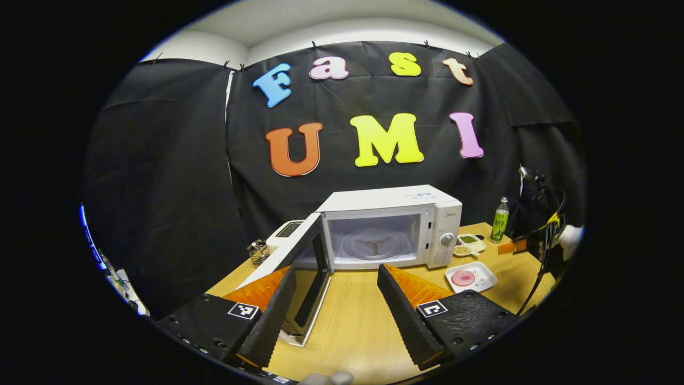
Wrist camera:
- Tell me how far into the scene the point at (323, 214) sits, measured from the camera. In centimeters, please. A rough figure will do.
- Roughly 43 cm.
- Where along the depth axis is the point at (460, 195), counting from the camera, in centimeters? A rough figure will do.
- Somewhere near 73 cm.
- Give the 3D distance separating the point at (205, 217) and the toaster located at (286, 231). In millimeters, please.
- They're about 528 mm apart.
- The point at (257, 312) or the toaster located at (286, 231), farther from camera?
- I think the toaster located at (286, 231).
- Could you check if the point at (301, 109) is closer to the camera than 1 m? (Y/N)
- Y.
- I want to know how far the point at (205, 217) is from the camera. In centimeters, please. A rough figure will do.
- Depth: 66 cm.
